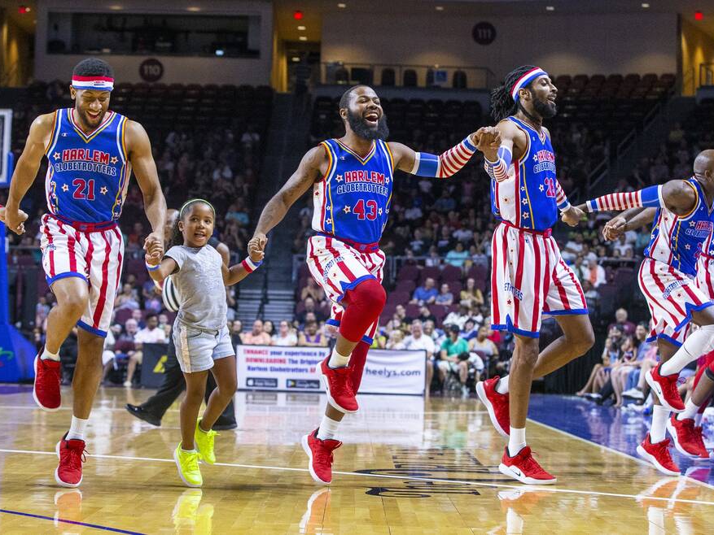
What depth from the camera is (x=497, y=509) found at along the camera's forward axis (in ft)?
15.2

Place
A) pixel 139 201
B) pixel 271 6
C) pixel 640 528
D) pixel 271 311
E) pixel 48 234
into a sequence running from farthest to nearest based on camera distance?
pixel 271 6 → pixel 139 201 → pixel 271 311 → pixel 48 234 → pixel 640 528

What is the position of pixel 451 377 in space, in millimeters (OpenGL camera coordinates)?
(1560, -1823, -16183)

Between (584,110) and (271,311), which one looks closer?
(271,311)

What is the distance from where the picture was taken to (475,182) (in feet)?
76.1

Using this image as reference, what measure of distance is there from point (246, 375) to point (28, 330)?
166 inches

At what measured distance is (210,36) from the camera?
97.0 feet

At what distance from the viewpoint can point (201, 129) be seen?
25.9 meters

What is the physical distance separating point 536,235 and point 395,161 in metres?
0.95

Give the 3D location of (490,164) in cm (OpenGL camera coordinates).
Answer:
(77, 59, -565)

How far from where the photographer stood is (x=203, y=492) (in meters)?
5.05

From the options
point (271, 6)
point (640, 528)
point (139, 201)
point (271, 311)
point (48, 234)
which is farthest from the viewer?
point (271, 6)

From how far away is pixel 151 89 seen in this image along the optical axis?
27428mm

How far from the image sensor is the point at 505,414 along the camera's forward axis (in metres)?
6.24

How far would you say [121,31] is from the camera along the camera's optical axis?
96.9ft

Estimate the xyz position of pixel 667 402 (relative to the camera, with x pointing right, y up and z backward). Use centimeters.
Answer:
(205, -90, -648)

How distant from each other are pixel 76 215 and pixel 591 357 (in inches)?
477

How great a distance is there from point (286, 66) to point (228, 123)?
6.93 m

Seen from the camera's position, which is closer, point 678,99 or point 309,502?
point 309,502

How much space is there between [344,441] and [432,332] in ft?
29.1

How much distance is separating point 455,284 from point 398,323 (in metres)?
2.21

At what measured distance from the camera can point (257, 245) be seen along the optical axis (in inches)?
215

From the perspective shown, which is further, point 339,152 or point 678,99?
point 678,99
